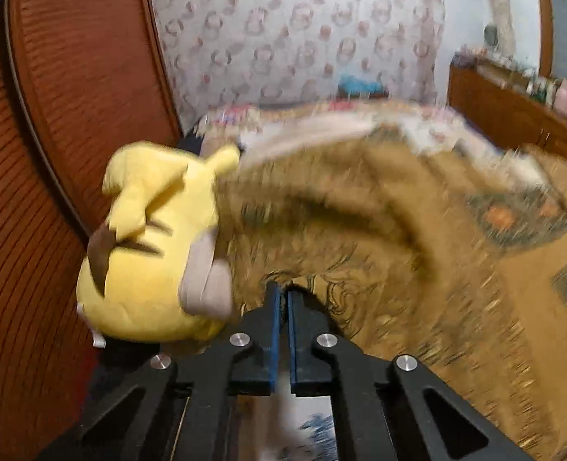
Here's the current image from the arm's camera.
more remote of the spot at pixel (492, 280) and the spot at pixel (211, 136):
the spot at pixel (211, 136)
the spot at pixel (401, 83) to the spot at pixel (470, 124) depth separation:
559 millimetres
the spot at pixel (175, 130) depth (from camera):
974 millimetres
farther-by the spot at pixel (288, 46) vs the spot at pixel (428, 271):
1331 millimetres
